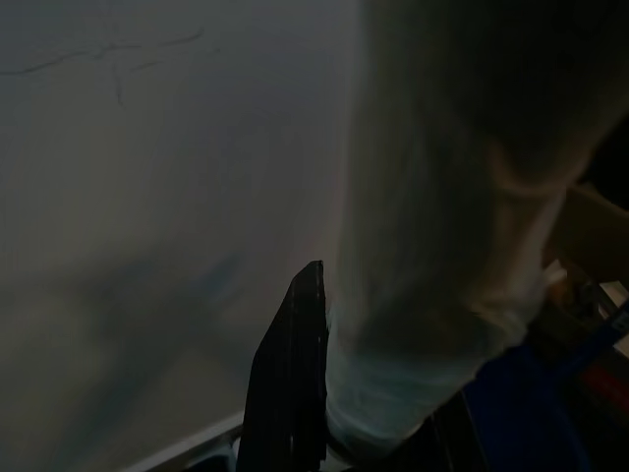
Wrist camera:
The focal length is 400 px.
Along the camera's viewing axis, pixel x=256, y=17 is 21.4 centimeters out.
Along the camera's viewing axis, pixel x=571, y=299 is 88.2 centimeters out.
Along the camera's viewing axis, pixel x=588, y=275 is 93.5 centimeters out.
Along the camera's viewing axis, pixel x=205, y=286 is 34.5 centimeters out.
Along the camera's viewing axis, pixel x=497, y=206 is 4.8 centimeters out.
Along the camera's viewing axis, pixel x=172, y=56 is 20.7 centimeters out.
